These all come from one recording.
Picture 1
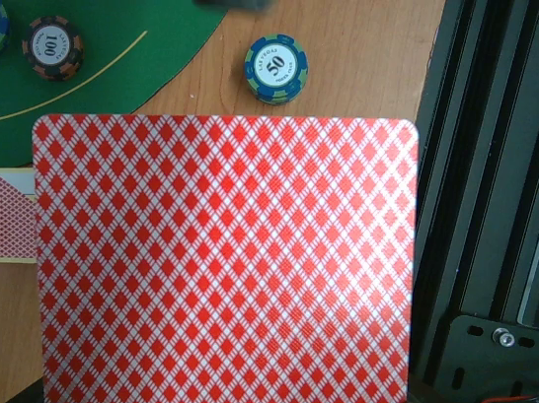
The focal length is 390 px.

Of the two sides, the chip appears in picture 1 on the left.
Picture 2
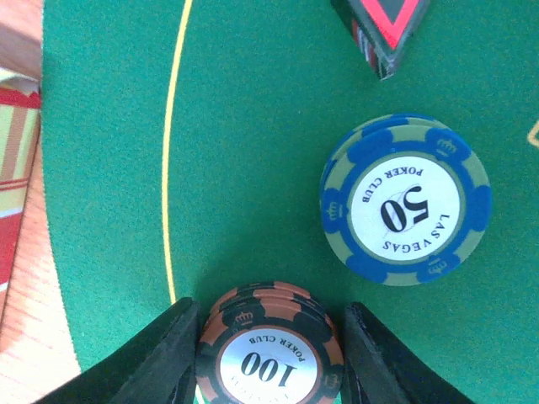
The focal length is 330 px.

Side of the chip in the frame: right.
